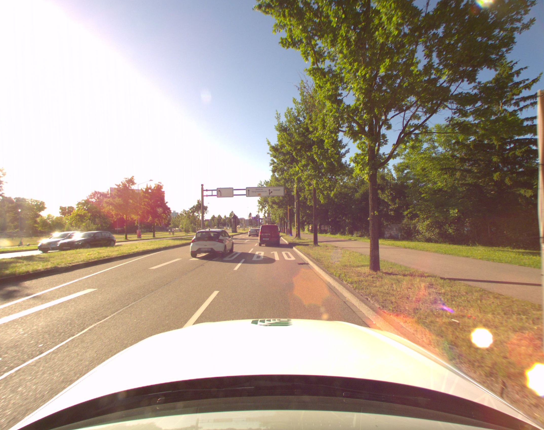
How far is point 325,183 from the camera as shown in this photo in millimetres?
15629

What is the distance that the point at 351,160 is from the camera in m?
8.63

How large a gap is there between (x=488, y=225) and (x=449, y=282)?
16.1 meters

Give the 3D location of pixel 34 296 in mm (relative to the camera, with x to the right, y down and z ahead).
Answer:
(-5274, 1773, 5265)

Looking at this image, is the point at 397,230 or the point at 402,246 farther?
the point at 397,230

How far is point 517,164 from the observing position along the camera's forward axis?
16.2m

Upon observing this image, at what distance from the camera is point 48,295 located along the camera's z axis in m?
5.37

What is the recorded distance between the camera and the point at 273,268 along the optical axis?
8.91 m

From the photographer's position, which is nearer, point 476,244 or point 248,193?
point 476,244

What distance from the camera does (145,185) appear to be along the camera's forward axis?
47923 millimetres

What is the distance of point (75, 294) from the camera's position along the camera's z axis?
540cm

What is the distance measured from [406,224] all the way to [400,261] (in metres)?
18.1

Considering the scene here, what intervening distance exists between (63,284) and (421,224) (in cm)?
2597

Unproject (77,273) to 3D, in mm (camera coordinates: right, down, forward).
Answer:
(-6469, 1897, 7940)

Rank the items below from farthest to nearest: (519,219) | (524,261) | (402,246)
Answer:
(519,219), (402,246), (524,261)

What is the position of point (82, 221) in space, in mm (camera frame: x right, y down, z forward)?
(-22360, 788, 28421)

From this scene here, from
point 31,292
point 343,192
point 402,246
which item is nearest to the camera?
point 31,292

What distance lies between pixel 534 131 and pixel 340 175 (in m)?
12.6

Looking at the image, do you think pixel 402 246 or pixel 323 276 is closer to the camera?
pixel 323 276

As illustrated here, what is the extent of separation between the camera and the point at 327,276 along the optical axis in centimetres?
718

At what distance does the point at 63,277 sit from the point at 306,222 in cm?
5168

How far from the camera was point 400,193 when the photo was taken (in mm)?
27991

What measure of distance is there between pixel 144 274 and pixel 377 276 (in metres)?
7.15
